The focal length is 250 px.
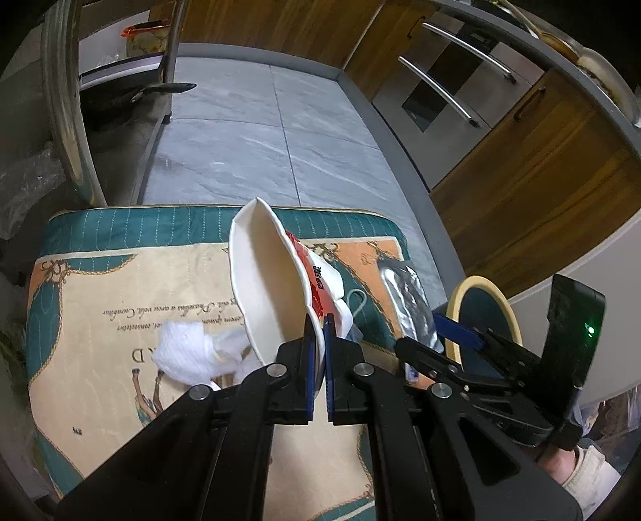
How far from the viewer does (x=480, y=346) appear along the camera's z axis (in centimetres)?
17.8

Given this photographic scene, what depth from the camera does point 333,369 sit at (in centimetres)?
7.9

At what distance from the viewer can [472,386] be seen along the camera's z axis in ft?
0.369

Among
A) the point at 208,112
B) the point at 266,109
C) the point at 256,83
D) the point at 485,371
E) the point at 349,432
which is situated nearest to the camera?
the point at 349,432

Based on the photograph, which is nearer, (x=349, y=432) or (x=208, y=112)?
(x=349, y=432)

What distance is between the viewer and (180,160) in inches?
21.66

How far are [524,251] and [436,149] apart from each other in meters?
0.441

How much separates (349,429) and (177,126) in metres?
0.861

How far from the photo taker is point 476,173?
0.573 m

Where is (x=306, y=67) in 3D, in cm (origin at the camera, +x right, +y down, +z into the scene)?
(-6.3, -116.6, 113.1)

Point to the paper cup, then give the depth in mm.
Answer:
(272, 281), 125 mm

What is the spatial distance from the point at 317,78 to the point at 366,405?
1.591 m

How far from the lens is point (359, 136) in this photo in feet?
3.164

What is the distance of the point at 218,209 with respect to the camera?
26.5 cm

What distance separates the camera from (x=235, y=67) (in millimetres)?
920

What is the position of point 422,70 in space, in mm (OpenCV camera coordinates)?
(410, -747, 672)

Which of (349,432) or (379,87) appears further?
(379,87)

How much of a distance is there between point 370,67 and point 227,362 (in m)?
1.377
